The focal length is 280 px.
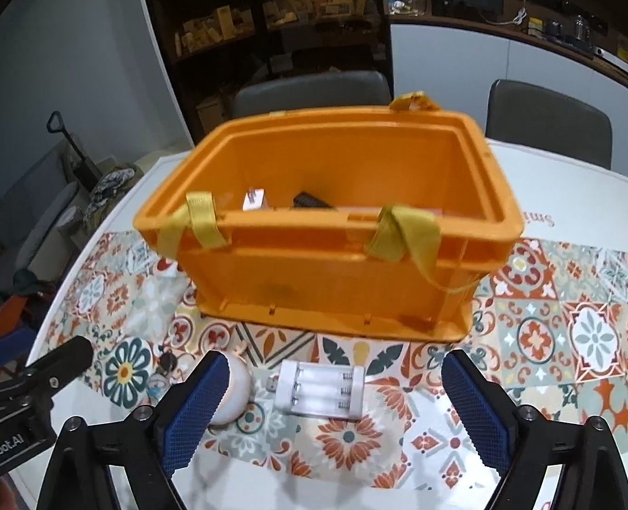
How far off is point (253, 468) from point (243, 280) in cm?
17.1

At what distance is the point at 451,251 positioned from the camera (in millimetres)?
152

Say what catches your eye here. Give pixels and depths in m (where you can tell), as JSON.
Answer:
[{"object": "orange crate", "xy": [331, 254], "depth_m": 0.180}, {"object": "table", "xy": [575, 180]}, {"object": "white battery charger", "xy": [319, 390], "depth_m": 0.228}]

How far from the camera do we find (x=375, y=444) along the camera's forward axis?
192 millimetres

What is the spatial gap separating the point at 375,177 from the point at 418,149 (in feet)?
0.210

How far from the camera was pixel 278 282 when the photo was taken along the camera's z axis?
236 millimetres

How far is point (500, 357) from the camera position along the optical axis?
0.707 ft

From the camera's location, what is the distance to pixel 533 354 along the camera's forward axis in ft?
0.677

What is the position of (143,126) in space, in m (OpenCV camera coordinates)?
(-1.060, -0.807, 1.402)

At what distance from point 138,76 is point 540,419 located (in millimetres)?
1867

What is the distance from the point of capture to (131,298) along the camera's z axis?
1.169 feet

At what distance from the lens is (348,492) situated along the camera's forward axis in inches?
6.59

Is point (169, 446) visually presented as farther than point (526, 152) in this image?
No

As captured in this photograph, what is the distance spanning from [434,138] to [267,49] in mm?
1378

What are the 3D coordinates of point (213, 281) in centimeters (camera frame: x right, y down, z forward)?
(-9.8, 2.4, 26.3)

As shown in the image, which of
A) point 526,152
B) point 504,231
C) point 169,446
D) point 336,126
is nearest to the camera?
point 169,446

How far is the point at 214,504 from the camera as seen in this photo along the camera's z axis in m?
0.169

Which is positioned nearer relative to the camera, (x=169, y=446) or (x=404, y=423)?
(x=169, y=446)
